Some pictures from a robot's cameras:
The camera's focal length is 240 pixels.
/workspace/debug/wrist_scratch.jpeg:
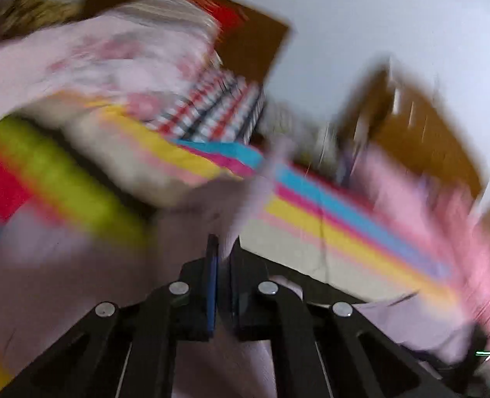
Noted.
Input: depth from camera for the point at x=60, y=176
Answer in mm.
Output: 186 millimeters
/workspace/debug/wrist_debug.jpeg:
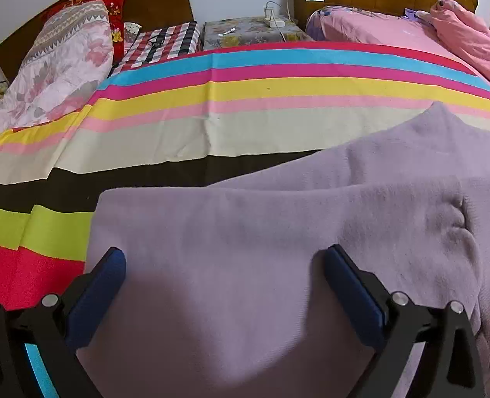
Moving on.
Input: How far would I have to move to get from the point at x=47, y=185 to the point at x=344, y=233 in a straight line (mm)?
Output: 252 millimeters
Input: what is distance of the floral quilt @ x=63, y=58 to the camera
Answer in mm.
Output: 638 millimeters
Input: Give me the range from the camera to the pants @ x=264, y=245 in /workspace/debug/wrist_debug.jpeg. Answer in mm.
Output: 113 millimeters
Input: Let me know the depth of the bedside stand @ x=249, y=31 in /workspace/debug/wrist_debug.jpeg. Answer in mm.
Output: 907 millimeters
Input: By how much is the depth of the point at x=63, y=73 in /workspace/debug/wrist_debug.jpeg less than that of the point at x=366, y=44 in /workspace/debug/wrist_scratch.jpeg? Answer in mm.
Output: 469 millimeters
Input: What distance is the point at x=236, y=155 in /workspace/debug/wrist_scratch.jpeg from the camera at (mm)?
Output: 364 millimeters
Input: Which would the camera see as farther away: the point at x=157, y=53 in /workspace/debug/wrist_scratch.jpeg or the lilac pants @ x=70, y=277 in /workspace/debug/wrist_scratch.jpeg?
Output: the point at x=157, y=53 in /workspace/debug/wrist_scratch.jpeg
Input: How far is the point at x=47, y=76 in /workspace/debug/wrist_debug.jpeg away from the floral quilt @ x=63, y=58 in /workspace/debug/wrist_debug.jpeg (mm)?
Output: 124 millimeters
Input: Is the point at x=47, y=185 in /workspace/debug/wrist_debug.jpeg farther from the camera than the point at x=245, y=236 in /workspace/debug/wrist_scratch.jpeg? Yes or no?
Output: no
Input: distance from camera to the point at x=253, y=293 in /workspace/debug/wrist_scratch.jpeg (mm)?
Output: 78 millimeters
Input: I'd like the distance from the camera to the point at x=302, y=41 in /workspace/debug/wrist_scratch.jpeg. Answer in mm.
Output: 1159 millimeters
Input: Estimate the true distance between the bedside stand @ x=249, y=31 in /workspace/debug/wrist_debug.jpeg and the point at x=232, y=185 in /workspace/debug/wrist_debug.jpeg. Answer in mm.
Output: 1072 millimeters
